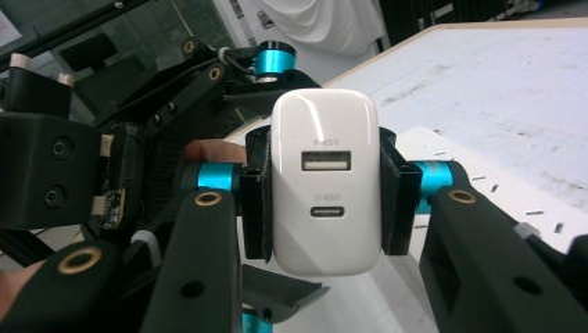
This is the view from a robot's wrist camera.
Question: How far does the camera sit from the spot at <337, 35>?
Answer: approx. 167.2 cm

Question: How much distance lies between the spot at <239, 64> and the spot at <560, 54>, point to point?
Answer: approx. 39.9 cm

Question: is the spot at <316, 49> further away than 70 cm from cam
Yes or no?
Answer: yes

